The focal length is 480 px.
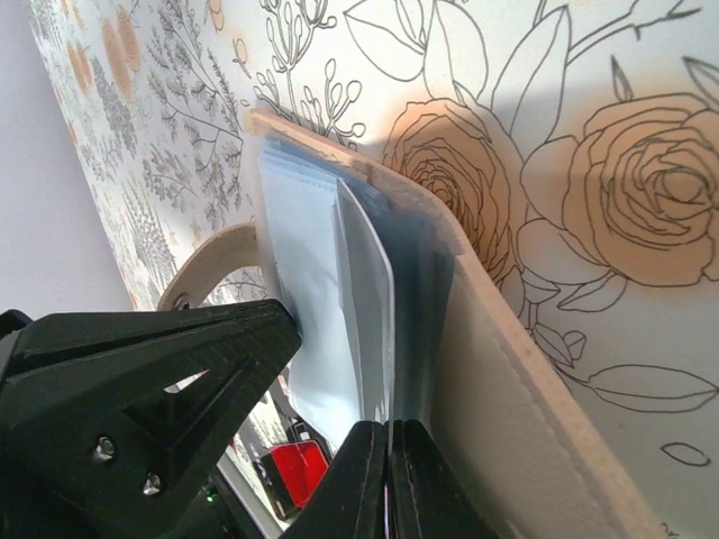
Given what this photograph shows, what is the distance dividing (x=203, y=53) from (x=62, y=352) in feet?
0.357

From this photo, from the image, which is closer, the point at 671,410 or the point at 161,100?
the point at 671,410

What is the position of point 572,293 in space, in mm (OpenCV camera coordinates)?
(35, 4, 78)

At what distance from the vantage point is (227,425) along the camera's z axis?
0.160m

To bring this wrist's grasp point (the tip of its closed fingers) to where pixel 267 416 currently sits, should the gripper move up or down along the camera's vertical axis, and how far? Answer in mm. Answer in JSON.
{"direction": "down", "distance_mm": 46}

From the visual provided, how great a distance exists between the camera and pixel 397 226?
0.097 m

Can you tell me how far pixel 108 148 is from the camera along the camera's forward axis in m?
0.391

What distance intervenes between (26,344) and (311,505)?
0.424 feet

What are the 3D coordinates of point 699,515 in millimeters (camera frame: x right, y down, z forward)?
(53, 38, 71)

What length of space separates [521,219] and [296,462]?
203 mm

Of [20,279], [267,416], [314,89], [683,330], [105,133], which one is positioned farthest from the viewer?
[20,279]

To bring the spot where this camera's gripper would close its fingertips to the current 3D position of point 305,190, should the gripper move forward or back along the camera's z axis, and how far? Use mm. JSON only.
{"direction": "forward", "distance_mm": 38}

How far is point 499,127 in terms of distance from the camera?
0.259 ft

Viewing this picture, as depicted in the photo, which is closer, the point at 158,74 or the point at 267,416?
the point at 158,74

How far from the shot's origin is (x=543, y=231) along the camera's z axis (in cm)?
7.9

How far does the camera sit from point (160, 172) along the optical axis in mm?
281

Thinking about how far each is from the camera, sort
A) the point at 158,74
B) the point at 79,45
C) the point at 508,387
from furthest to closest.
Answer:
the point at 79,45 → the point at 158,74 → the point at 508,387

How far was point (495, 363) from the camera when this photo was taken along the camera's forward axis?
3.37 inches

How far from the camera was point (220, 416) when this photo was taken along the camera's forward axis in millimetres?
158

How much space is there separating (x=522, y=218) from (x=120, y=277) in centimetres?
67.8

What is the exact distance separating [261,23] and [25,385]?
0.116 m

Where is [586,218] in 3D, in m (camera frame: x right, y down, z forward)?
(0.035, -0.008, 0.071)

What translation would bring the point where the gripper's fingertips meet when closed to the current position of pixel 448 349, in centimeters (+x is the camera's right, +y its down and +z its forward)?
(1.1, -1.9, 0.2)

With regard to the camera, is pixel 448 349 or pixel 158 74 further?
pixel 158 74

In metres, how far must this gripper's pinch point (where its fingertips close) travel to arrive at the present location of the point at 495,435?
0.020

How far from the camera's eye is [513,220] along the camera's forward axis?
0.083 metres
